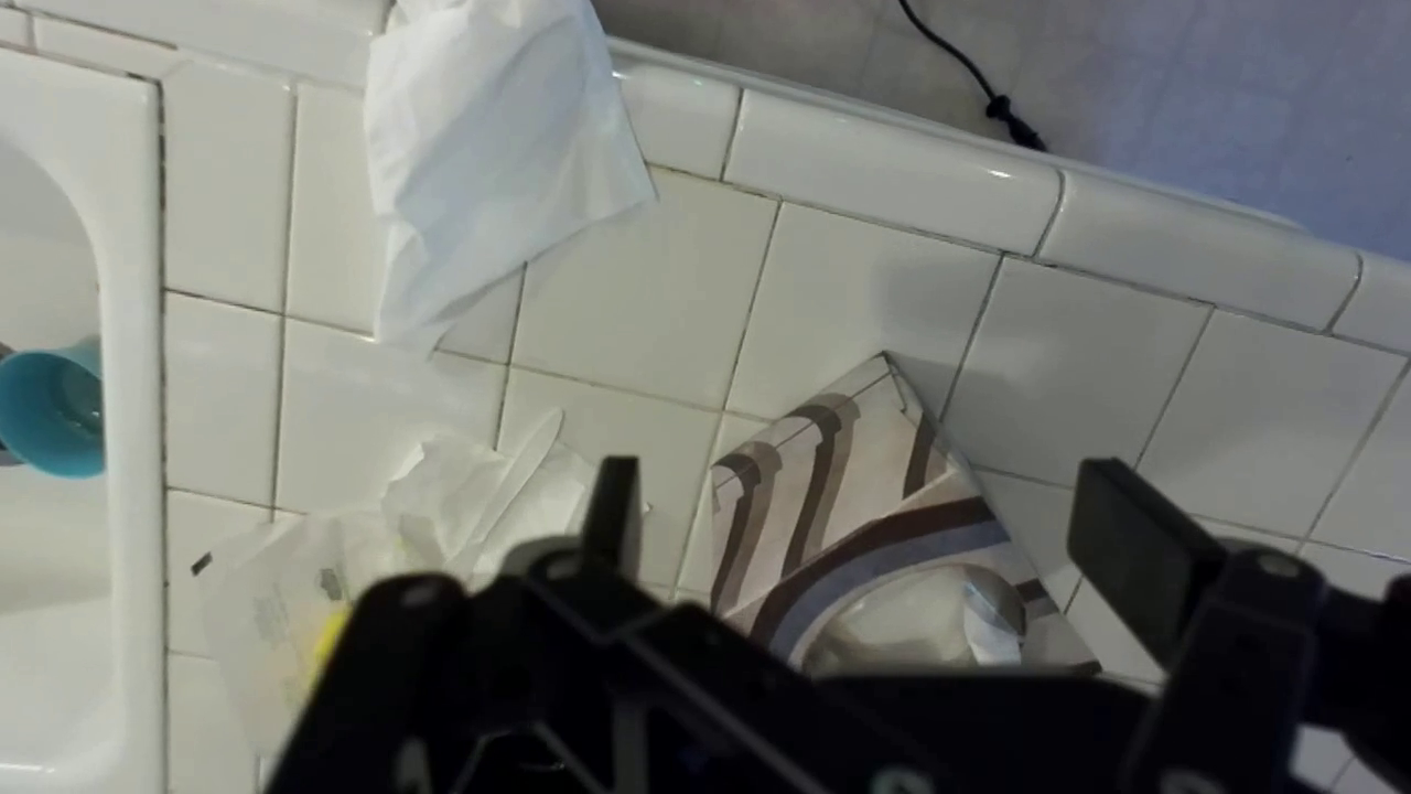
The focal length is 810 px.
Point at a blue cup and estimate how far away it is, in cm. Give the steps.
Location: (51, 378)
Edge pixels: (49, 351), (52, 474)
Size in the image = √((52 − 49)² + (474 − 351)²) = 123 px
True size ≈ 9.0 cm
Depth = focal length × true size ÷ size in the image = 810 × 9.0 ÷ 123 = 59.3 cm
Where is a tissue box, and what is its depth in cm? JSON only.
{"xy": [850, 503], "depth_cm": 31.0}
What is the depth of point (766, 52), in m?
1.225
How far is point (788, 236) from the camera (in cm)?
38.6
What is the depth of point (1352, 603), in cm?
11.5
